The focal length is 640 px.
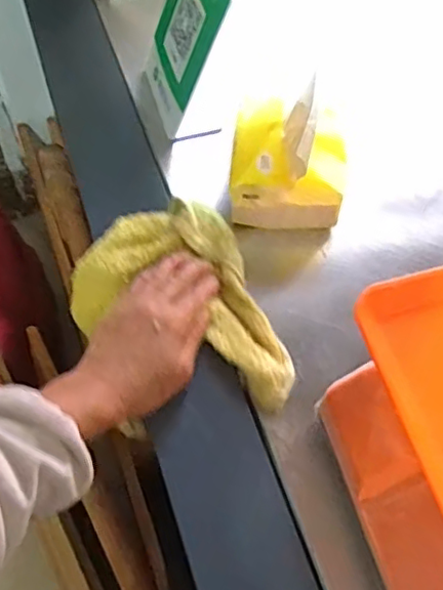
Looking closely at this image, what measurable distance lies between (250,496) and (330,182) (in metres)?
0.265

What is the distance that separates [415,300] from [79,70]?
44.7cm

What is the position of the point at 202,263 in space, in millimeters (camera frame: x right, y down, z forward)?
(-16, -26, 536)

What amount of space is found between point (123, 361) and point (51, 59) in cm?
38.1

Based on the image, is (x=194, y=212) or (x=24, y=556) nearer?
(x=194, y=212)

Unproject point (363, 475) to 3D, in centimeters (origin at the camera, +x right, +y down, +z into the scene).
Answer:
(9.2, 11.7, 42.0)

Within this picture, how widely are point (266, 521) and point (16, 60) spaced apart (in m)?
1.007

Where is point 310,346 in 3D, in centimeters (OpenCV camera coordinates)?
(7.1, 4.2, 51.8)

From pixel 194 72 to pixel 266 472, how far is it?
0.344 meters

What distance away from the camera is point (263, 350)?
49.7 centimetres

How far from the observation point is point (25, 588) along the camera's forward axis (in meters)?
1.084

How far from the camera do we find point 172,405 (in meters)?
0.489

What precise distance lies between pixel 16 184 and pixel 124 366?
3.420 feet

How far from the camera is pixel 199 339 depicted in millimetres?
499

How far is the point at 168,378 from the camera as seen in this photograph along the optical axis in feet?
1.543

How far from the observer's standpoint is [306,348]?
518 mm

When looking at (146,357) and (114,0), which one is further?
(114,0)

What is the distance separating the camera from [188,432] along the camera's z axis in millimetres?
481

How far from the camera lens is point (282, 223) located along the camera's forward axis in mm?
568

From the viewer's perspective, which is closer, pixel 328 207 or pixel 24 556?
pixel 328 207

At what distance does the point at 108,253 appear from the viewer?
521mm

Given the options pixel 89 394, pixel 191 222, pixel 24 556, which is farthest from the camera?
pixel 24 556

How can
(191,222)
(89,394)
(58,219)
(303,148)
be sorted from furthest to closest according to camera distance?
(58,219) → (191,222) → (303,148) → (89,394)
